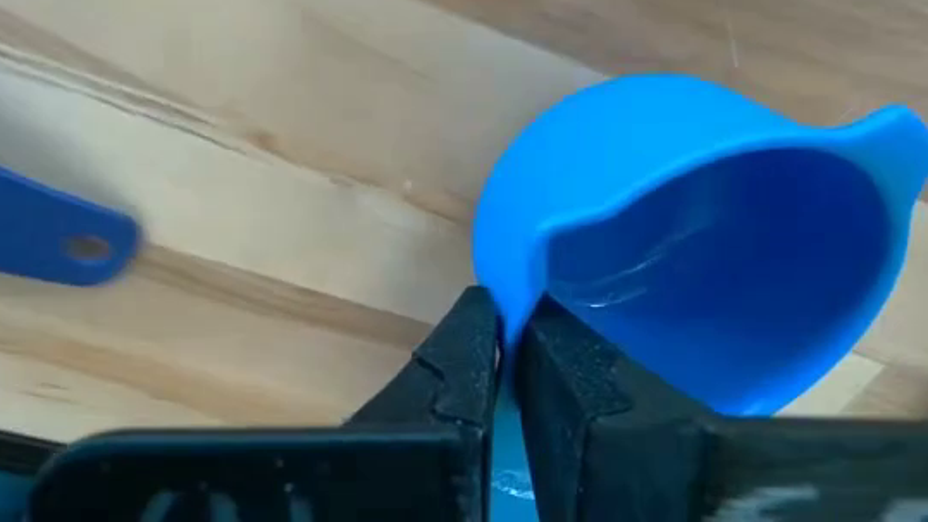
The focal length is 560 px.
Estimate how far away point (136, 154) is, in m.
0.146
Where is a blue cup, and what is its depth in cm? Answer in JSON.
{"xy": [701, 217], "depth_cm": 14.2}
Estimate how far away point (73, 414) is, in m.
0.191
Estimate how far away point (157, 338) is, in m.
0.176
